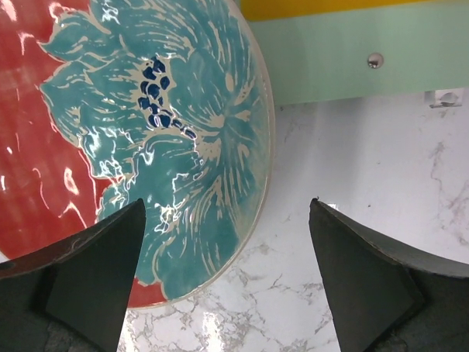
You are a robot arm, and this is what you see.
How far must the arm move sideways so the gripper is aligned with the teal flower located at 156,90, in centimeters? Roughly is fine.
left 4

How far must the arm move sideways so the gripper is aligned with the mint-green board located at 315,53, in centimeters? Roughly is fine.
right 5

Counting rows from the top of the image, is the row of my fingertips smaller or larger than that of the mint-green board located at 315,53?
larger

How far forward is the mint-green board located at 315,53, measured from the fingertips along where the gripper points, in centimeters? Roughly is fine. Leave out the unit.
7

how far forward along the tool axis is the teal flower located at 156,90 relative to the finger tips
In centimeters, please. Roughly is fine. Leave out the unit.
6

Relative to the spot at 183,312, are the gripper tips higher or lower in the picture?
higher

